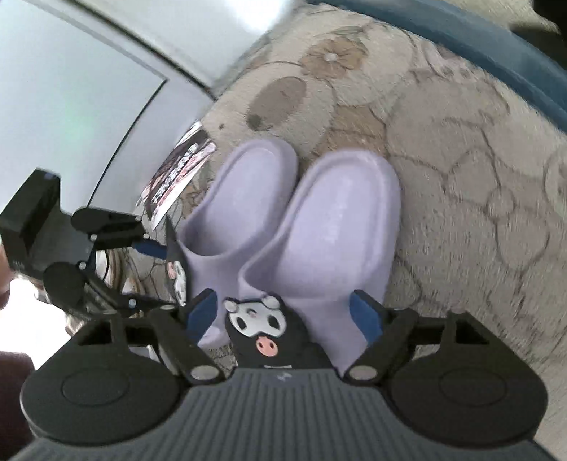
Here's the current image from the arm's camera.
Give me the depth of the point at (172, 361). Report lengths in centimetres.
roughly 6.1 cm
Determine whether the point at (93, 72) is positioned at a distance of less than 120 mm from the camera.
nope
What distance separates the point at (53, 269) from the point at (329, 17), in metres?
roughly 0.396 m
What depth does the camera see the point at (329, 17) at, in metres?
roughly 0.267 m
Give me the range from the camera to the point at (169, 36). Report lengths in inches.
roughly 10.7 in
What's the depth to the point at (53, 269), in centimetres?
roughly 13.5 cm
